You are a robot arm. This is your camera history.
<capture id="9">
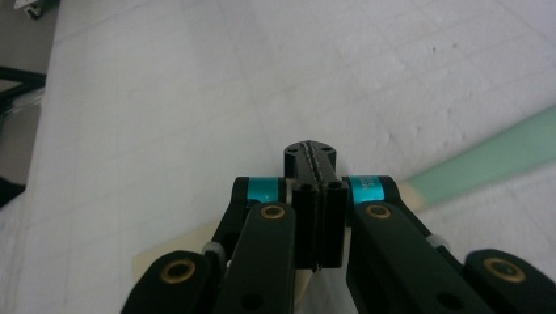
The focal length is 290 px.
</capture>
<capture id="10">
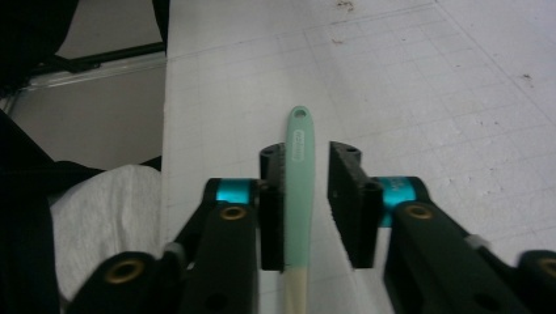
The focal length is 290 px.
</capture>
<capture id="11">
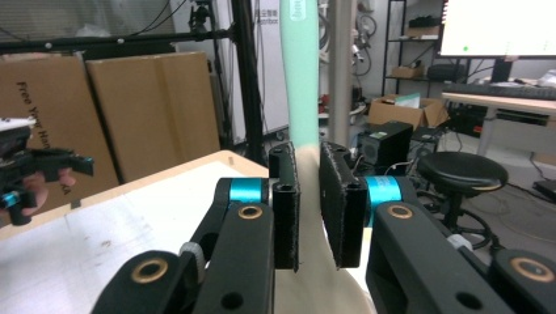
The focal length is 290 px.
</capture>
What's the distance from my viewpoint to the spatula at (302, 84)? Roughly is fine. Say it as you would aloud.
ten centimetres
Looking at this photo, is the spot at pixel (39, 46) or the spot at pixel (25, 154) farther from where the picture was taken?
the spot at pixel (39, 46)
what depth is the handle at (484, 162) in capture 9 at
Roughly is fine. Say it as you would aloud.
ten centimetres
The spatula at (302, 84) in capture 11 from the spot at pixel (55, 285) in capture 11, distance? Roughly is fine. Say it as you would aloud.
fifty-five centimetres
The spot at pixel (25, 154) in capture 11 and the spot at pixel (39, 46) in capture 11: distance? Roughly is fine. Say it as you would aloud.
ninety-two centimetres
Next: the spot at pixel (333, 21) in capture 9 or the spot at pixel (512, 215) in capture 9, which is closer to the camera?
the spot at pixel (512, 215) in capture 9
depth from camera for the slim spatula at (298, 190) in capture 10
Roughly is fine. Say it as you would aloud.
sixteen centimetres
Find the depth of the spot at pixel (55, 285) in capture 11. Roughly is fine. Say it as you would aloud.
forty-five centimetres
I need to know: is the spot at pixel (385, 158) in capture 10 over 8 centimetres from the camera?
yes
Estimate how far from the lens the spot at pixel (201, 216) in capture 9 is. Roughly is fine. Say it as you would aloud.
eleven centimetres
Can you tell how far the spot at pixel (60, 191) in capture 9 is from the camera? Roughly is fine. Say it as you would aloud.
fourteen centimetres
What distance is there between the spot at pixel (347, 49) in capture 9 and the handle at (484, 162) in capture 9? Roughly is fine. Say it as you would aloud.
eight centimetres
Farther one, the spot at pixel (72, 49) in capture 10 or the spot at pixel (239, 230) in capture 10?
the spot at pixel (72, 49) in capture 10
